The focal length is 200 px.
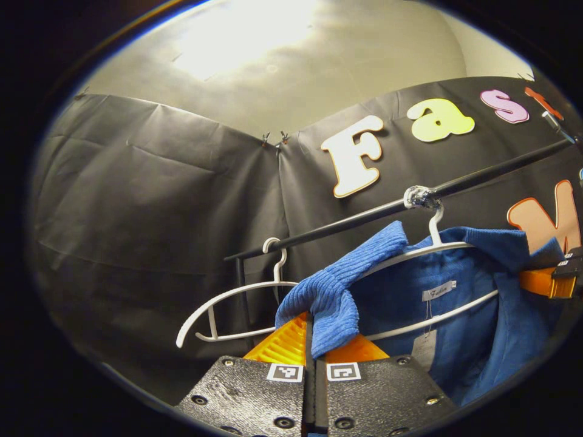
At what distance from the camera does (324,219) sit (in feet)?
2.009

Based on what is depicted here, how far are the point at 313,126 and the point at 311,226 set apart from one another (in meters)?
0.574

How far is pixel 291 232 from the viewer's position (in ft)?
2.262

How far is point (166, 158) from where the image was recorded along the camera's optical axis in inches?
20.21

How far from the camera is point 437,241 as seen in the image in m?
0.157

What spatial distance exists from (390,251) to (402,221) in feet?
1.146

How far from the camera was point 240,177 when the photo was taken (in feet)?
2.385

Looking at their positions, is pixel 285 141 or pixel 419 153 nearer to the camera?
pixel 419 153

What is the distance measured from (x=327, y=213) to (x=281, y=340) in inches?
21.43

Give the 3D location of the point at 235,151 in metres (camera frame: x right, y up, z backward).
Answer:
(-0.243, 0.322, -0.762)

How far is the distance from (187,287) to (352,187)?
59.3 centimetres

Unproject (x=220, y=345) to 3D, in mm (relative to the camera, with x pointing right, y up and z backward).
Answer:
(-228, -422, -432)

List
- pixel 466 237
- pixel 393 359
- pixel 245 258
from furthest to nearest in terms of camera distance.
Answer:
pixel 245 258
pixel 466 237
pixel 393 359

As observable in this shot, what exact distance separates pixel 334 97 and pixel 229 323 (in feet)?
7.121

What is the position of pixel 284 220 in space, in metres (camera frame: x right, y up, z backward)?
(-0.026, -0.006, -0.717)

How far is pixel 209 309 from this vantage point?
0.211m

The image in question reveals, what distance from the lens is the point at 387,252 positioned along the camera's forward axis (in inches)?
5.49

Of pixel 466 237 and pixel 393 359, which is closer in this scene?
pixel 393 359

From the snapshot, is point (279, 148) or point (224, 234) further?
point (279, 148)

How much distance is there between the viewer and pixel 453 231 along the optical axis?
6.53 inches

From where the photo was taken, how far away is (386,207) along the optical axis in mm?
214

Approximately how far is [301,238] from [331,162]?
1.577ft

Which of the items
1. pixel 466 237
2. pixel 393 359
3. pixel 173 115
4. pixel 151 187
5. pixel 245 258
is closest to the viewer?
pixel 393 359
